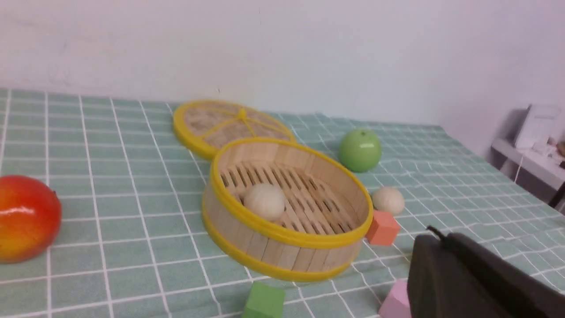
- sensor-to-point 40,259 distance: 37.8 cm
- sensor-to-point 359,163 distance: 72.9 cm
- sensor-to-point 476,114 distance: 121.4 cm
